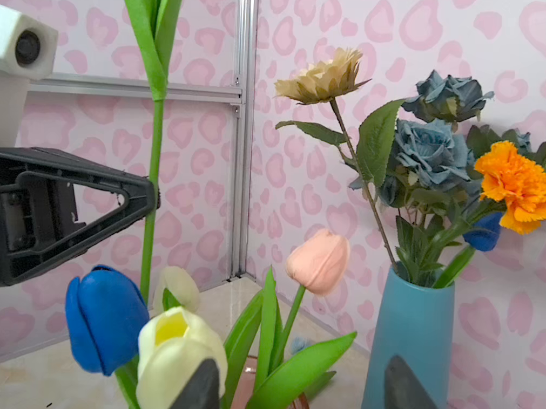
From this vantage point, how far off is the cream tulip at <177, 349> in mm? 132 millimetres
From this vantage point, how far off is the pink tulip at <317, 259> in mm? 241 millimetres
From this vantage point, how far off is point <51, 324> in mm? 708 millimetres
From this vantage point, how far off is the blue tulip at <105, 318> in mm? 169 millimetres
